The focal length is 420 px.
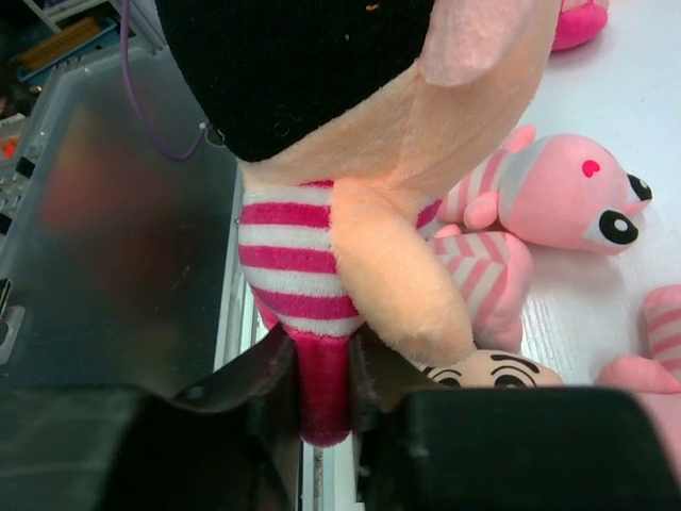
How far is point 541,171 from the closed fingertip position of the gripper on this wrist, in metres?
0.255

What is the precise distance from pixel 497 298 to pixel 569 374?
0.094m

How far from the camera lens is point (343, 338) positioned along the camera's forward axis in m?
0.107

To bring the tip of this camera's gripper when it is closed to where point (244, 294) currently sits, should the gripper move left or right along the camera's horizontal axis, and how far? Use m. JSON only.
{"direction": "left", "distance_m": 0.104}

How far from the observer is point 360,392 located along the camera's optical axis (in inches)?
2.97

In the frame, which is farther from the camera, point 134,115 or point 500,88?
point 134,115

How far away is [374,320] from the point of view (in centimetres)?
9.4

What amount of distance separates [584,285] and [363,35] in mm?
357

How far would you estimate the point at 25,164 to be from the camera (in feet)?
2.330

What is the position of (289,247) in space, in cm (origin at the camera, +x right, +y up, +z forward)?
(-1.3, 0.3, 10.1)

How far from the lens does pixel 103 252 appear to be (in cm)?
57.4

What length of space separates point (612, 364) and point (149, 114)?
0.718 meters

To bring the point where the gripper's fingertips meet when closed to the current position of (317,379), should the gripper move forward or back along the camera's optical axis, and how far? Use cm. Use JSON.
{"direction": "back", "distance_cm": 4.0}

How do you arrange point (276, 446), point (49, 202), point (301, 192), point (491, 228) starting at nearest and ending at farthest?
point (276, 446) → point (301, 192) → point (491, 228) → point (49, 202)

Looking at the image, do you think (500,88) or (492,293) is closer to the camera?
(500,88)

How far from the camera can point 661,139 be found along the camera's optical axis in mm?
396

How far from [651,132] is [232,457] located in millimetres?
492

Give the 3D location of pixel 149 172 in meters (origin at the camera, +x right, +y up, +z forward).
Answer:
(-0.286, 0.127, 0.621)

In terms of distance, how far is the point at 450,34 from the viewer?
0.242 ft

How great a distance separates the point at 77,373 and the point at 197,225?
0.738 ft

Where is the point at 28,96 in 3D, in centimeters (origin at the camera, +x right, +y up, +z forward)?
(-161.5, 83.5, 213.5)

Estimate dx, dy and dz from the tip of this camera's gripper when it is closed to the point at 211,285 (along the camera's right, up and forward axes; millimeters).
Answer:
(-147, -12, 339)

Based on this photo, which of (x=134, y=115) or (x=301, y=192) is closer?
(x=301, y=192)

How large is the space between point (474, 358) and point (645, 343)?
0.502 ft

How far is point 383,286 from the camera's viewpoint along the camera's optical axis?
0.090 meters

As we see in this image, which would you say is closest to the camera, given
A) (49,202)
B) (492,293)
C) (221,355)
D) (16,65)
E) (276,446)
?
(276,446)

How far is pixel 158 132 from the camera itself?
658 mm
